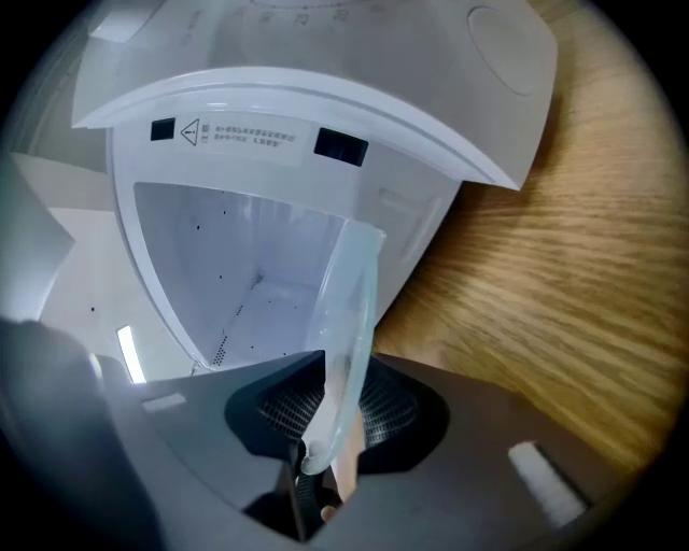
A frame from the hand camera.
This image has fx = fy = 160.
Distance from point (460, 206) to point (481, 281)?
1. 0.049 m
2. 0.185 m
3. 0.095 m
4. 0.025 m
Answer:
1
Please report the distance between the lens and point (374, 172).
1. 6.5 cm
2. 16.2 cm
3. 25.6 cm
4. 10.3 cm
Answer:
1
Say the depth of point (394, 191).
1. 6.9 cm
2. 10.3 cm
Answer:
1
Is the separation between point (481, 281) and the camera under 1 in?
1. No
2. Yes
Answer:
1
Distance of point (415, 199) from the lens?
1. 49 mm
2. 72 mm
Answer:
2
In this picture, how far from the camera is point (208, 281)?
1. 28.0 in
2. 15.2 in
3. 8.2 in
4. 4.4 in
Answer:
3
